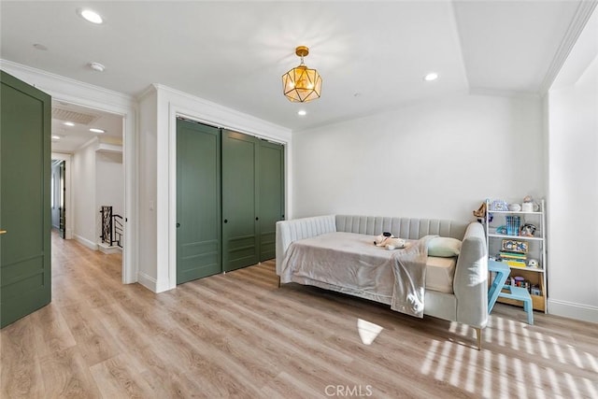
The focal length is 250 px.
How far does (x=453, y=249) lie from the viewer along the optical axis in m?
2.44

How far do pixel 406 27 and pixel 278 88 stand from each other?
1.66 m

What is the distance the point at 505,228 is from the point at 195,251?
4125mm

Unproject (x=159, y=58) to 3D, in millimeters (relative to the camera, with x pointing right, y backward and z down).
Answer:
(-1429, -2545, -1443)

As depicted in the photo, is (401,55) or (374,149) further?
(374,149)

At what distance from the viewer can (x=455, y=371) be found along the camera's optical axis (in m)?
1.77

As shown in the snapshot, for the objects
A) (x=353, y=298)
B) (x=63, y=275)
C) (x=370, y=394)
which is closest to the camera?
(x=370, y=394)

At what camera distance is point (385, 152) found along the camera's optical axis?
4156mm

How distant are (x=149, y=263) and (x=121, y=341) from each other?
1375 mm

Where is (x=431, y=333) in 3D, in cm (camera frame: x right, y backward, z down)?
(121, -229, 123)

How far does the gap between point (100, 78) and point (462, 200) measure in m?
4.88

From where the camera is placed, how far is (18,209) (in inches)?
97.6

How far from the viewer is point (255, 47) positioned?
234 cm

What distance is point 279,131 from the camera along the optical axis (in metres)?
5.07

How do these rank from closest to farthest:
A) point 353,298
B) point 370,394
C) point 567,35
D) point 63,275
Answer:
point 370,394 → point 567,35 → point 353,298 → point 63,275

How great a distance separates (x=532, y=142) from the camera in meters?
3.02

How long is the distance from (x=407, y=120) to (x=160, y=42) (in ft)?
11.2

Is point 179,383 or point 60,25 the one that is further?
point 60,25

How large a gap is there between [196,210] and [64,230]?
647 cm

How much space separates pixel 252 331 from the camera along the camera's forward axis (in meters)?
2.29

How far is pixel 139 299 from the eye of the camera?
2975 mm

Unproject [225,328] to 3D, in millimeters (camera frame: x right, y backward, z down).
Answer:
(-689, -2336, 1211)

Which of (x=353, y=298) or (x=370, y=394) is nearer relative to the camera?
(x=370, y=394)
